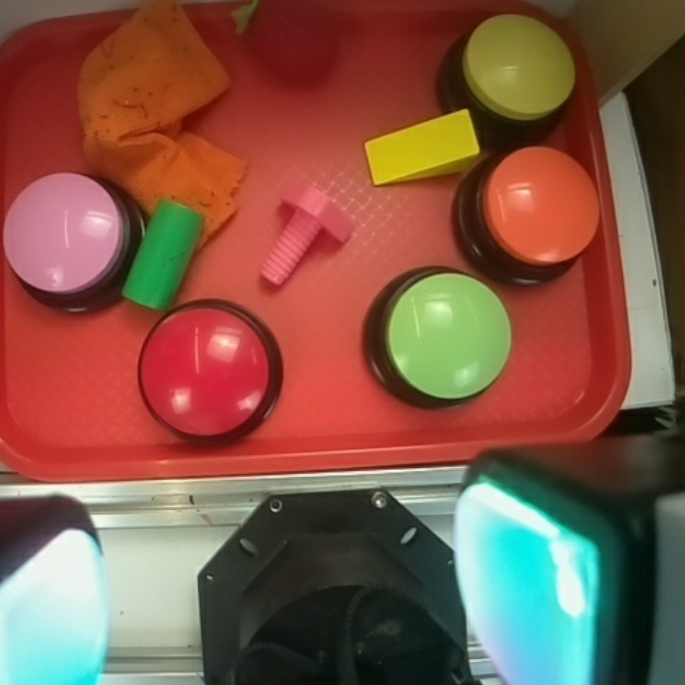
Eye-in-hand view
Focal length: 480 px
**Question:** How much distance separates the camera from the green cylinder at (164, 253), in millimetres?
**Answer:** 269

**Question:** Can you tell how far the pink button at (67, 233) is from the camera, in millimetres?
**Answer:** 267

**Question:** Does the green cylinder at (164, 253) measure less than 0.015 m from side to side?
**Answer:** No

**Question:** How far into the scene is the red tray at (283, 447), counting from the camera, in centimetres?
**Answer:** 28.9

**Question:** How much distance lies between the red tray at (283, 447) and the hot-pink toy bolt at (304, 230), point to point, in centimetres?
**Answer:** 12.9

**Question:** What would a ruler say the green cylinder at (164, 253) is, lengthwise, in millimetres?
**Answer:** 61

